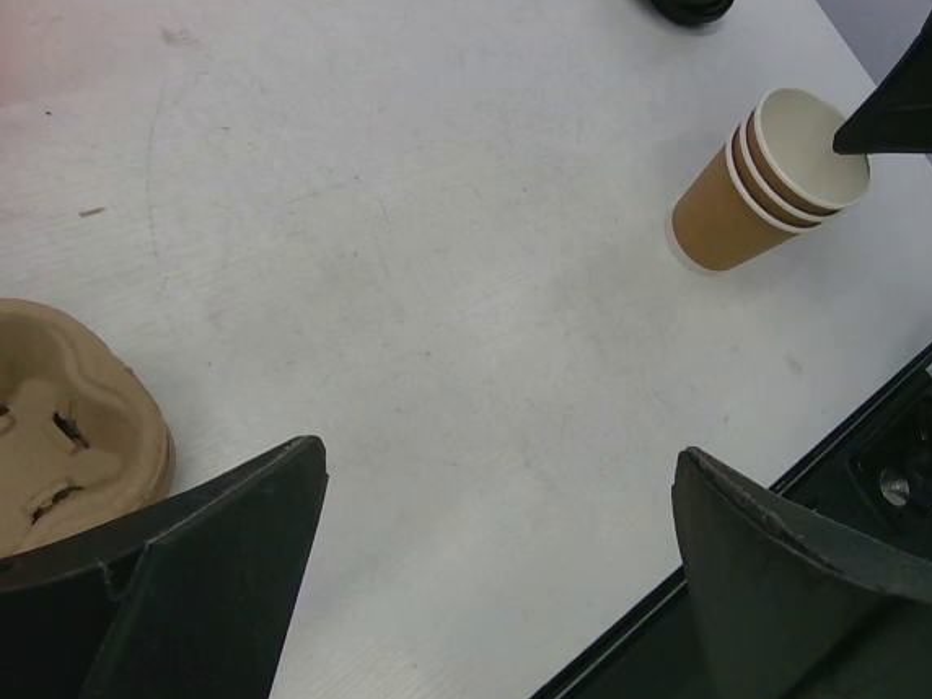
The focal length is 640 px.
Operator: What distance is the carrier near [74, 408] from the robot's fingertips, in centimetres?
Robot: Around 21.1 centimetres to the carrier near [74, 408].
